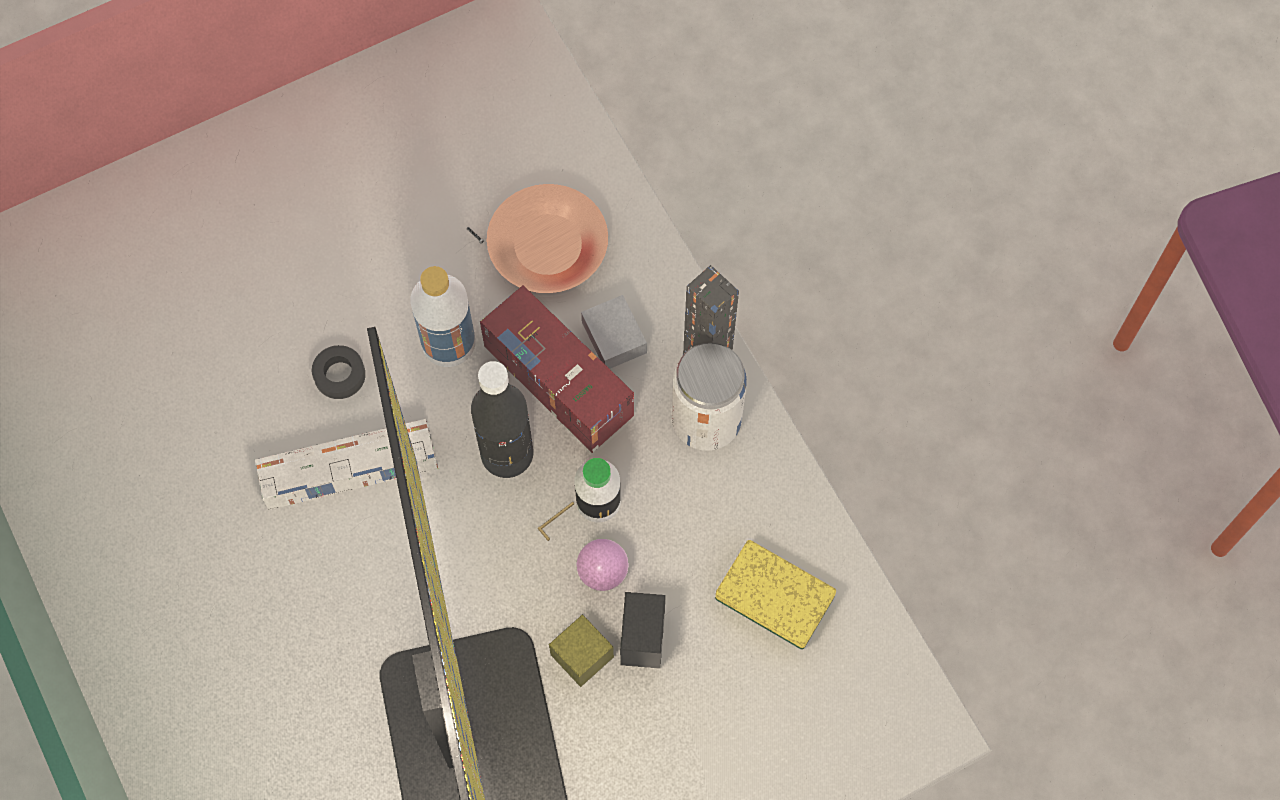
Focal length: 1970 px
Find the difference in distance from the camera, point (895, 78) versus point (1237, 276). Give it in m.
0.65m

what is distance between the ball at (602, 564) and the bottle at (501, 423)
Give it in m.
0.19m

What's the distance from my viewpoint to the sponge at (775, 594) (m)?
2.14m

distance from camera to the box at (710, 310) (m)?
2.08m

